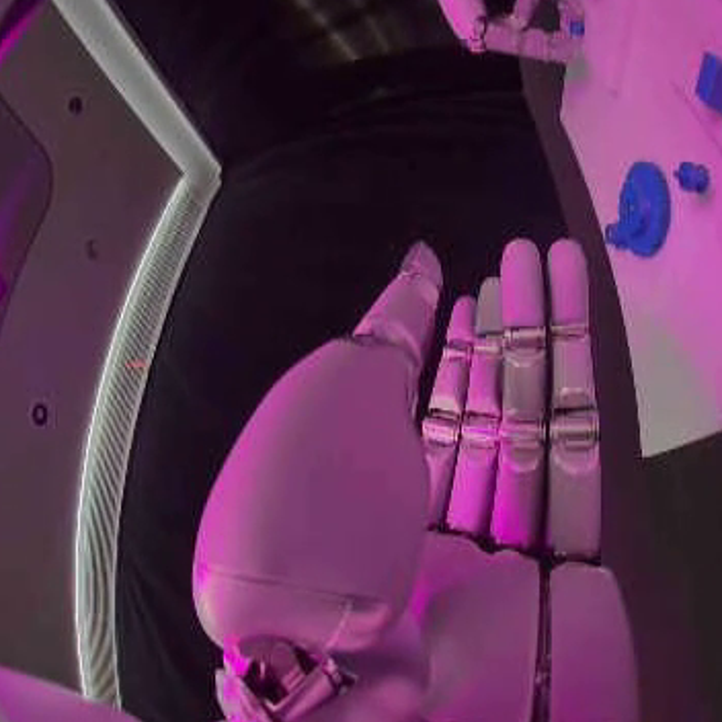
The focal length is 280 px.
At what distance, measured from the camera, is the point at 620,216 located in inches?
6.00

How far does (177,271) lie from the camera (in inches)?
47.62

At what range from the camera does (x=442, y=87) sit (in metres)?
0.814

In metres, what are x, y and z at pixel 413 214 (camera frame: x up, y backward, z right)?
(0.340, -0.751, 0.145)

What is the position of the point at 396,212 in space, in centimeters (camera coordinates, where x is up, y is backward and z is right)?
(35.4, -77.6, 10.0)

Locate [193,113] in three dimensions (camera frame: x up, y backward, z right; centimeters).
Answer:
(106.4, -114.9, -93.6)

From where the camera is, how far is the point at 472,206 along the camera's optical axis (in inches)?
26.84

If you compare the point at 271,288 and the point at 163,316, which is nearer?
the point at 271,288

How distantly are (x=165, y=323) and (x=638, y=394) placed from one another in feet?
5.125

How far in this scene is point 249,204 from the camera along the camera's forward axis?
3.760 feet

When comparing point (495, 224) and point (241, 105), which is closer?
point (495, 224)

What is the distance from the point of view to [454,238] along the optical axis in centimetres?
67.6

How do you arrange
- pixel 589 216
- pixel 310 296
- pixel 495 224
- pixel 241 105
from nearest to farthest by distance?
1. pixel 589 216
2. pixel 495 224
3. pixel 310 296
4. pixel 241 105

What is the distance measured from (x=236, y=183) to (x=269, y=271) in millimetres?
690

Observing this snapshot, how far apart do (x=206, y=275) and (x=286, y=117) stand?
0.684m

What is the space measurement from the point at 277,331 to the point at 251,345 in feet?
0.357

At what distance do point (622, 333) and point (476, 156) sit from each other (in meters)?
0.722

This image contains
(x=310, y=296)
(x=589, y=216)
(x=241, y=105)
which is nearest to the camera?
(x=589, y=216)

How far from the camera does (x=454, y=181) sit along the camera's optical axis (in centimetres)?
72.8

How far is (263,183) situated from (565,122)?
3.968ft

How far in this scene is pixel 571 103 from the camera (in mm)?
228

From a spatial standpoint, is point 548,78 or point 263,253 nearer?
point 548,78

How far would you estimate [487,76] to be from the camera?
725 millimetres
